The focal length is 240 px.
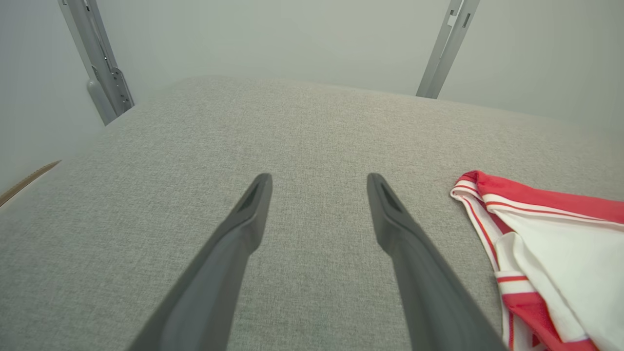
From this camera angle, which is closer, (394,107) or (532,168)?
(532,168)

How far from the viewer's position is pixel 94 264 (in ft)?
0.53

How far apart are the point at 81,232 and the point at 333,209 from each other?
20.3cm

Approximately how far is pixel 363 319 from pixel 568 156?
1.266ft

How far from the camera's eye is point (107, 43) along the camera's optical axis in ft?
2.22

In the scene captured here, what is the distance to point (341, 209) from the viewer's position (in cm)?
21.2

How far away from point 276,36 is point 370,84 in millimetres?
316

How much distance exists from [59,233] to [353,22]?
0.72 metres

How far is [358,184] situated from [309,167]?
0.05 meters

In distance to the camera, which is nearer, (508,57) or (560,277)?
(560,277)

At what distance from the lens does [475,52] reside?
67.0 cm

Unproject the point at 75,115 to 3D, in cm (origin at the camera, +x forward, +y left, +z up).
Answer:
(58.5, 60.7, 13.3)

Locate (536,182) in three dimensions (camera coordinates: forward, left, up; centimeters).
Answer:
(26.2, -25.9, -1.7)

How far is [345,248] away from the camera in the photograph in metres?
0.19

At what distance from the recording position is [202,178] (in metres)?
0.23

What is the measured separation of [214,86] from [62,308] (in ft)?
1.13

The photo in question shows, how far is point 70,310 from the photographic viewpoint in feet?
0.46

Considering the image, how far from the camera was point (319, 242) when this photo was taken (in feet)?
0.62

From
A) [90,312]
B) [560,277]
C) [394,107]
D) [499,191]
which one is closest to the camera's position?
[90,312]

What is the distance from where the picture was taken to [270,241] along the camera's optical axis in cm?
18.5

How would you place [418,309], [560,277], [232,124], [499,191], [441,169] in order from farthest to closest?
[232,124]
[441,169]
[499,191]
[560,277]
[418,309]

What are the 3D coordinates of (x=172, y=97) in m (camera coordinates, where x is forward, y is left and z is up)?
(0.365, 0.215, 0.110)

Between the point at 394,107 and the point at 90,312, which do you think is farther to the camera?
the point at 394,107
